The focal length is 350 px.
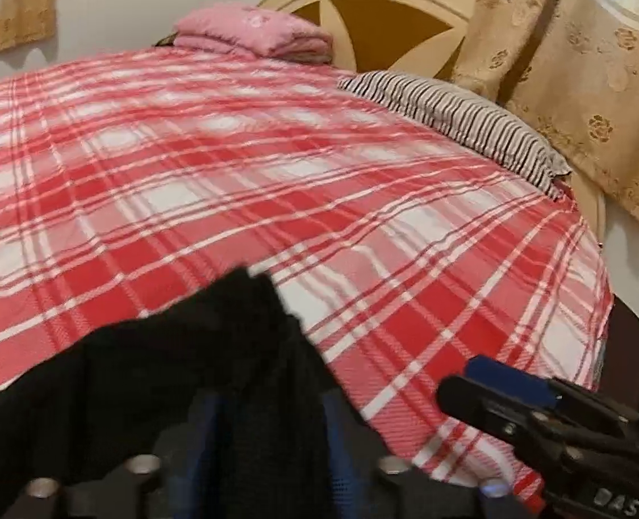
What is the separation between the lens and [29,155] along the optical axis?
31.6 cm

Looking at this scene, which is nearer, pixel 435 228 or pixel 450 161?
pixel 435 228

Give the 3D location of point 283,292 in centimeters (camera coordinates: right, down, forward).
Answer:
(-2.4, 2.2, 23.5)

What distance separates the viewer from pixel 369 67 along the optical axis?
125.1cm

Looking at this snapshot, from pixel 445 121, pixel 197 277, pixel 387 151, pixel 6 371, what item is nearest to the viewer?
pixel 6 371

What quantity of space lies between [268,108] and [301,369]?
537 millimetres

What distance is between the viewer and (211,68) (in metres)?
0.832

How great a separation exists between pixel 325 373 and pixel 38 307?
0.625 ft

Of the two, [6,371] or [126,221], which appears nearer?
[6,371]

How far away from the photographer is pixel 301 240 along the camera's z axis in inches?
11.17

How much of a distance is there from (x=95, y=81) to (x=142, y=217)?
0.671 meters

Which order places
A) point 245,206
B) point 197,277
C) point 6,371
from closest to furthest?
1. point 6,371
2. point 197,277
3. point 245,206

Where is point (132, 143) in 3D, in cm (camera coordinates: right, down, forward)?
(-22.6, -15.5, 37.6)

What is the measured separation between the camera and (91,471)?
0.343ft

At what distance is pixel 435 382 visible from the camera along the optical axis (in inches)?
7.93

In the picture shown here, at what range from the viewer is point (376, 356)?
21.1 cm

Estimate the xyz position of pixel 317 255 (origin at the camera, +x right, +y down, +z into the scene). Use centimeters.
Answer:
(-0.1, -0.3, 27.1)

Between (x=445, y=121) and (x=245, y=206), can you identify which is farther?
(x=445, y=121)

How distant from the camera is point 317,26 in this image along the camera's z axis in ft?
3.913

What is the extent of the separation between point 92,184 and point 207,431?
313 mm

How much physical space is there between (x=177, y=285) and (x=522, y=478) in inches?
10.20

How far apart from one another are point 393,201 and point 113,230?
0.272 metres

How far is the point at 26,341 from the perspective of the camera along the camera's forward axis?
152 mm
